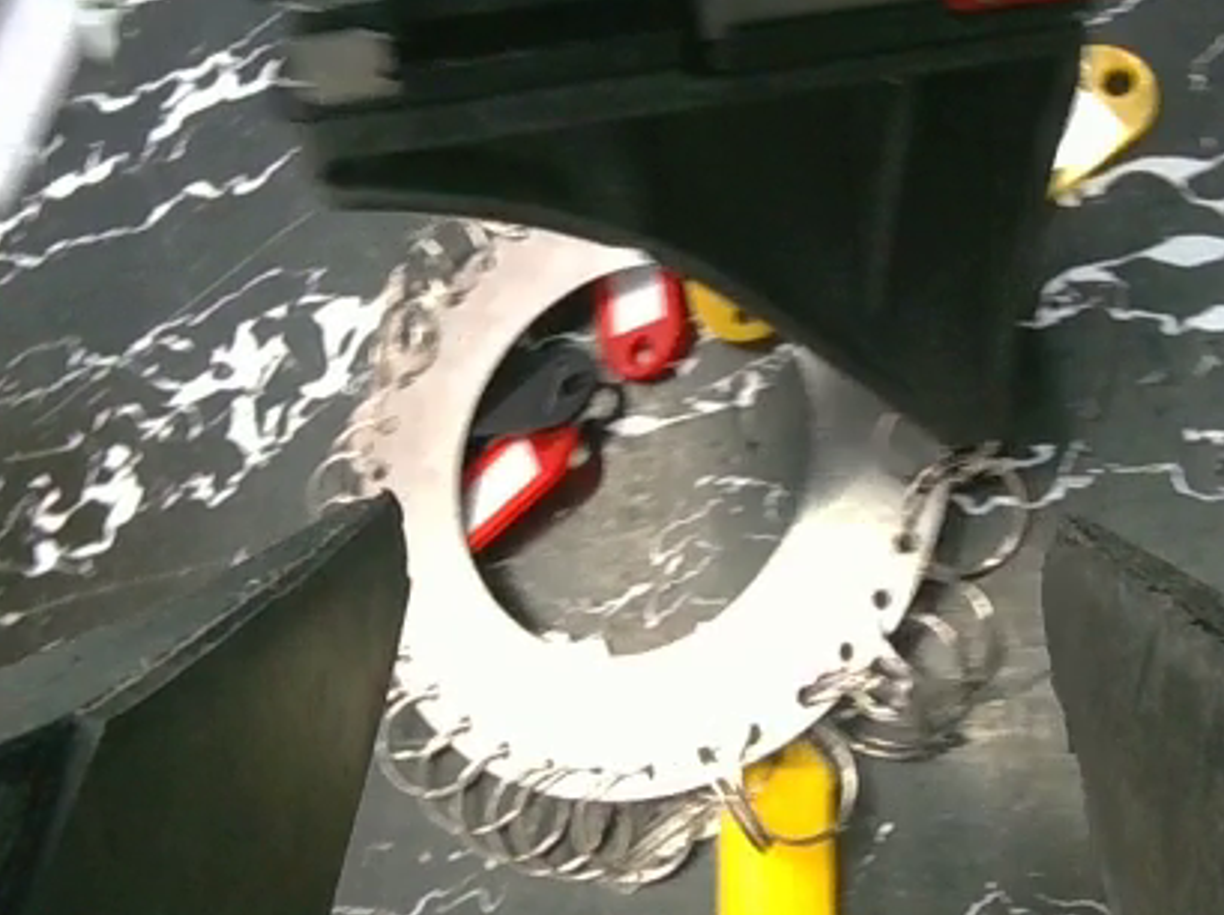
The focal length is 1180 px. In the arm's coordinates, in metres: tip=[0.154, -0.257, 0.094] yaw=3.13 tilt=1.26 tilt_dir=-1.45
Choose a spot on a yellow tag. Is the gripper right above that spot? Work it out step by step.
Yellow tag: at (782, 889)
Where the gripper would land: (880, 631)
Gap right in the image ~ -0.019 m
Gap up in the image ~ -0.045 m
Image right, in the arm's axes = (cos(yaw), sin(yaw)) = (cos(3.13), sin(3.13)) = (-1.000, 0.012)
Image up, in the arm's axes = (-sin(yaw), cos(yaw)) = (-0.012, -1.000)
Move = gap right * image right + gap up * image up = -0.019 * (-1.000, 0.012) + (-0.045) * (-0.012, -1.000) = (0.020, 0.045) m
New position = tip + move = (0.154, -0.257) + (0.020, 0.045) = (0.174, -0.212) m
Distance to move = sqrt(0.020**2 + 0.045**2) = 0.049 m
Lined up (within 0.02 m)? 0.049 >= 0.02, so no
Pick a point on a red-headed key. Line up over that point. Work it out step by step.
Red-headed key: at (641, 303)
Where the gripper would land: (880, 631)
Gap right in the image ~ -0.052 m
Gap up in the image ~ 0.076 m
Image right, in the arm's axes = (cos(yaw), sin(yaw)) = (cos(3.13), sin(3.13)) = (-1.000, 0.012)
Image up, in the arm's axes = (-sin(yaw), cos(yaw)) = (-0.012, -1.000)
Move = gap right * image right + gap up * image up = -0.052 * (-1.000, 0.012) + 0.076 * (-0.012, -1.000) = (0.051, -0.077) m
New position = tip + move = (0.154, -0.257) + (0.051, -0.077) = (0.205, -0.334) m
Distance to move = sqrt(0.051**2 + (-0.077)**2) = 0.092 m
Lined up before the move (within 0.02 m)? 0.092 >= 0.02, so no
